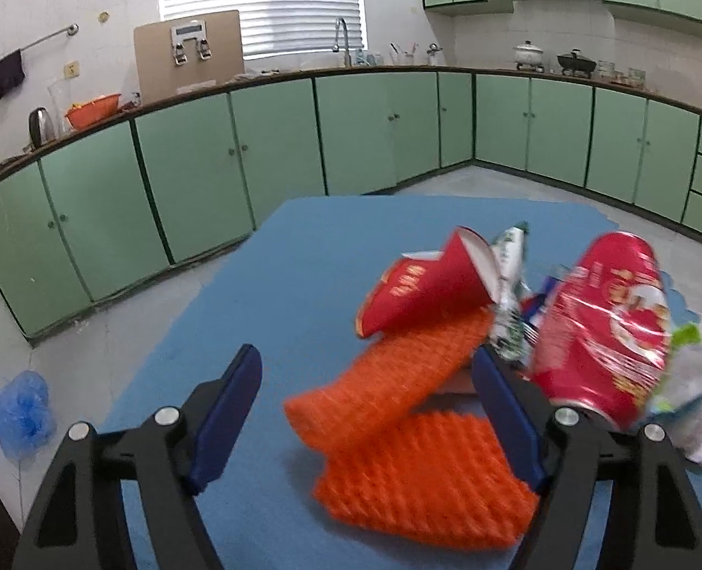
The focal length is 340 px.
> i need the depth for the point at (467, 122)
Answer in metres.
2.249 m.
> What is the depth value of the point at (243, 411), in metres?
0.094 m.
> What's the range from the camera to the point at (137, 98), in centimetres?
121.1 cm.
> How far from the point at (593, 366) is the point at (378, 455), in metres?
0.124 m.
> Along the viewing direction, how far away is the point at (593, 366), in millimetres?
136 mm.
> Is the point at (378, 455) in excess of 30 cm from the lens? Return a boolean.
False
